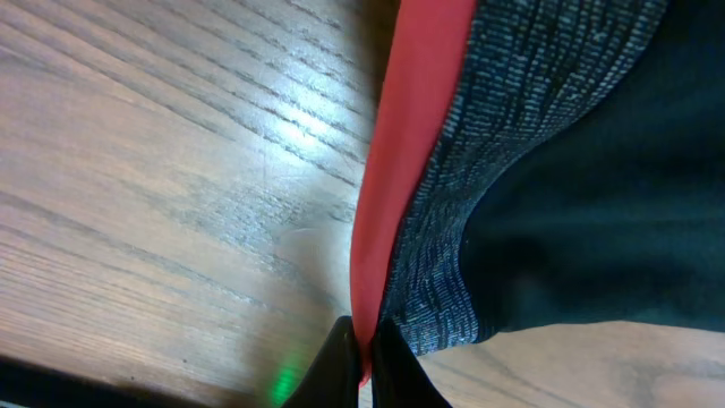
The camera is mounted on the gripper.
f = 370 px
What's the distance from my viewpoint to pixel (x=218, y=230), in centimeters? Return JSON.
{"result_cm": 15}
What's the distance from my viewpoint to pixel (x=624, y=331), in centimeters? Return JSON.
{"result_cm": 16}
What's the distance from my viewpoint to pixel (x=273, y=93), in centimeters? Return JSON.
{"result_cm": 11}
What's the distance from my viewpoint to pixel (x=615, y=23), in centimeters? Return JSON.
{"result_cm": 10}
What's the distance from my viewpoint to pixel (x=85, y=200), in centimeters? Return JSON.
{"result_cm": 14}
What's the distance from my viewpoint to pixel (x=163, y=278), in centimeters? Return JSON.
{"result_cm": 17}
